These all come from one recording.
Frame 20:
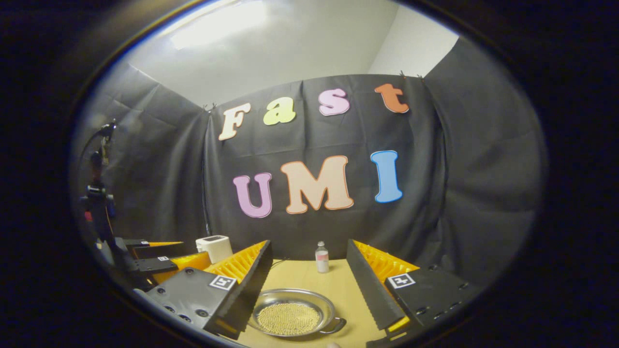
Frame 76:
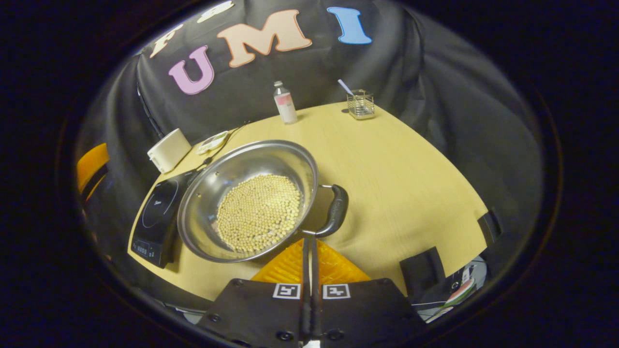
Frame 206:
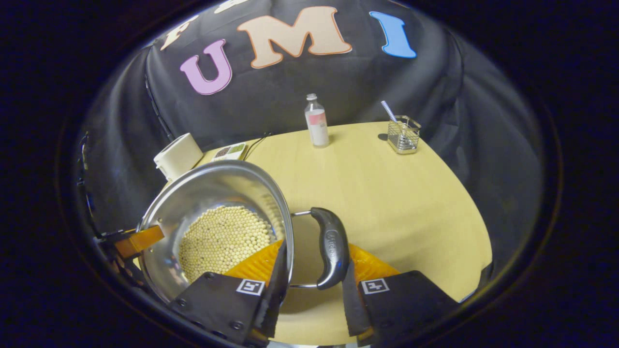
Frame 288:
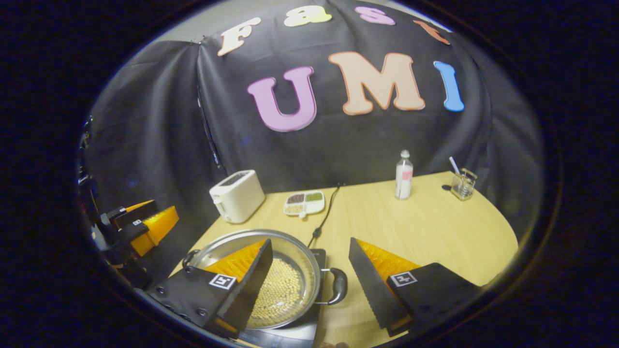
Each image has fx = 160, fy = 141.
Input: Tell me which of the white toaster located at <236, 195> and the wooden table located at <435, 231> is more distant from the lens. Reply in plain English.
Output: I think the white toaster.
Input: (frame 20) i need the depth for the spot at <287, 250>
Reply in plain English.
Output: Its depth is about 85 centimeters.
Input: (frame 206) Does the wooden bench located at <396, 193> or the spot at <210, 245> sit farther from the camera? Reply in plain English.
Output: My answer is the wooden bench located at <396, 193>.
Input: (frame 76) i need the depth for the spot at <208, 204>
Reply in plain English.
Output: Roughly 29 centimeters from the viewpoint.
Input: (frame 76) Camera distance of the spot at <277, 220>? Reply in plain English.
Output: The camera is 25 centimeters from the spot at <277, 220>.
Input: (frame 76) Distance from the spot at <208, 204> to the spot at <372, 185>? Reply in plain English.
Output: About 34 centimeters apart.
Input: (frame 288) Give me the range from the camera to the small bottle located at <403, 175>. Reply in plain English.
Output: Roughly 47 centimeters.
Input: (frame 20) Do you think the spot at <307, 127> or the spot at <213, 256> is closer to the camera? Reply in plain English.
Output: The spot at <213, 256> is closest.
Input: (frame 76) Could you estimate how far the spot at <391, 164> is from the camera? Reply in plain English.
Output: 30 centimeters.
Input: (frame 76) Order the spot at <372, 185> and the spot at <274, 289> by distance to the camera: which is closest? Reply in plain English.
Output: The spot at <274, 289> is closer to the camera.
